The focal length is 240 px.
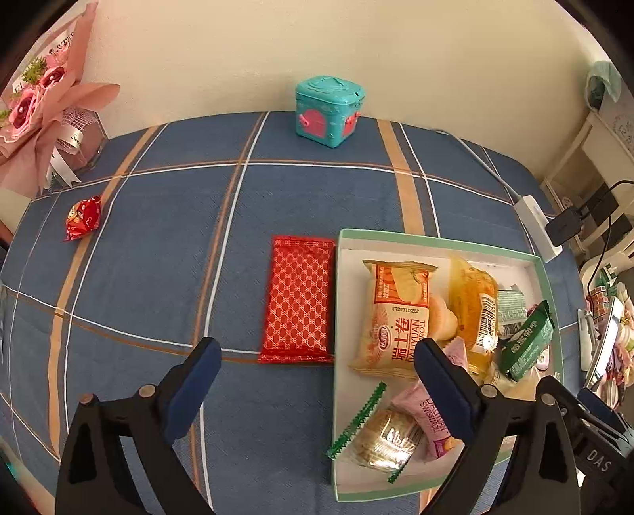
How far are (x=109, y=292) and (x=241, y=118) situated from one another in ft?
1.090

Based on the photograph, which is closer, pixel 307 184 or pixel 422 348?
pixel 422 348

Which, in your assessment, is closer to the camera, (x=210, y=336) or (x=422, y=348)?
(x=422, y=348)

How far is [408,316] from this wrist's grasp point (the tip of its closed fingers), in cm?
8.3

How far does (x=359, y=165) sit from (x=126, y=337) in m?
0.338

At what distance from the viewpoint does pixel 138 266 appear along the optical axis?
0.705 ft

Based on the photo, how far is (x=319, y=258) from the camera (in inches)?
8.81

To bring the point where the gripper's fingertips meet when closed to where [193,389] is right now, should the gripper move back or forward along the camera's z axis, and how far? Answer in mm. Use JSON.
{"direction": "back", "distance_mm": 55}

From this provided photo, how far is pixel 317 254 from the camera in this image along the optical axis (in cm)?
22.7

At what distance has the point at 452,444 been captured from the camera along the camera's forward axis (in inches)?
5.20

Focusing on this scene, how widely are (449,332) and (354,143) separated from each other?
0.933ft

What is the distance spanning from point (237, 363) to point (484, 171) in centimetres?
46.9

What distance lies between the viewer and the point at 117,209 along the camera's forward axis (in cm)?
24.5

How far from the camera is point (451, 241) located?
0.220 m

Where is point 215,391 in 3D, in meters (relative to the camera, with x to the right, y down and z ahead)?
(-0.084, 0.100, 0.175)

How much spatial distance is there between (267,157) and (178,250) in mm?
163

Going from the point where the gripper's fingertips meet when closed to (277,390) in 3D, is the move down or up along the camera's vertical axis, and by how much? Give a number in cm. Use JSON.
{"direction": "down", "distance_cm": 6.2}

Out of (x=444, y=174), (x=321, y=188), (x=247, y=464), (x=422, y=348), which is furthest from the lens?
(x=444, y=174)

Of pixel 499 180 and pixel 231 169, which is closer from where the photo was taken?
pixel 231 169

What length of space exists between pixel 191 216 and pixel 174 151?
6.17 inches

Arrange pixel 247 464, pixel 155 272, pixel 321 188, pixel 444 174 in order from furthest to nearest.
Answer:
1. pixel 444 174
2. pixel 321 188
3. pixel 155 272
4. pixel 247 464

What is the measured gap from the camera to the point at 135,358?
17.5cm

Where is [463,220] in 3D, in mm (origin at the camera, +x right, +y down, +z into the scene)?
(192, -68, 270)

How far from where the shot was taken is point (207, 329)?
0.645 ft

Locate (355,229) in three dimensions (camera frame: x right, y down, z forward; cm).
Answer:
(3.6, -3.8, 21.3)

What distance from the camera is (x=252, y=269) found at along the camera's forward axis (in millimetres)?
223

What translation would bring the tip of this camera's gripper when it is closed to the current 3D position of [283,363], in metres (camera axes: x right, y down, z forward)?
(-0.027, 0.040, 0.059)
